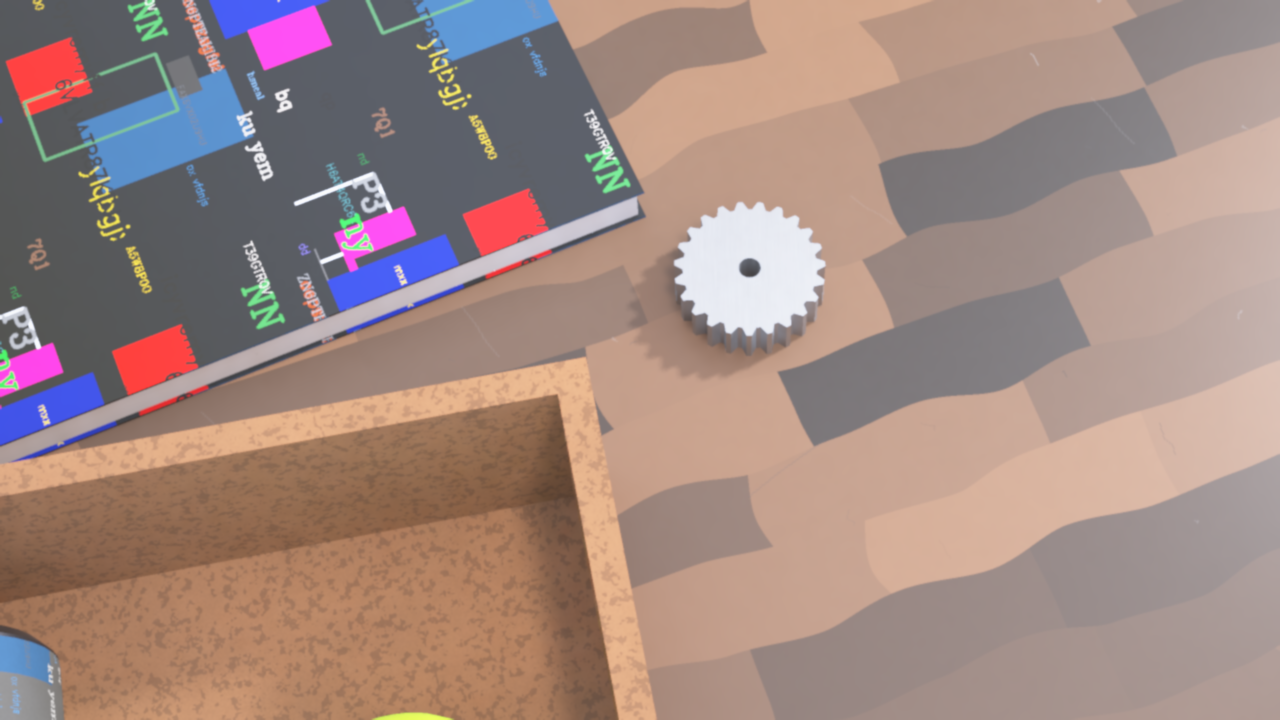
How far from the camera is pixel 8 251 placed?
2.289ft

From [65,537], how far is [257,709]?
73mm

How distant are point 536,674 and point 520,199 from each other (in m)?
0.15

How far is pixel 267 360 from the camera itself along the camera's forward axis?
27.36 inches

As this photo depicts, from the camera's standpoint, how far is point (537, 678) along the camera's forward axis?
2.120ft

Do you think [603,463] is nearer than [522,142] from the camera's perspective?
Yes

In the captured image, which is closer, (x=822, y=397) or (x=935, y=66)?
(x=822, y=397)

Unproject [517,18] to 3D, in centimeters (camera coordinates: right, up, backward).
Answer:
(-3.9, 10.9, -72.8)

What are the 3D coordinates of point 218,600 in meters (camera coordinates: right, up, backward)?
(-0.122, -0.070, -0.660)

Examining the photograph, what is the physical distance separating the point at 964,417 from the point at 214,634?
0.753ft

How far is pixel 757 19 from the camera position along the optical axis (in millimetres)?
744

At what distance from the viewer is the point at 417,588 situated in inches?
25.95

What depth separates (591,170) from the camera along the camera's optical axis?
27.66 inches

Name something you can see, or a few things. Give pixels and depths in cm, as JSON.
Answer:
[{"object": "gear", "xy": [749, 278], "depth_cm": 68.7}]

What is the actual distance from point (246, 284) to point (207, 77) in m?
0.08

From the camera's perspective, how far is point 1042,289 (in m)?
0.70

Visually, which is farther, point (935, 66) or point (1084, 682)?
point (935, 66)

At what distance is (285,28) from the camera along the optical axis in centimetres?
73.0
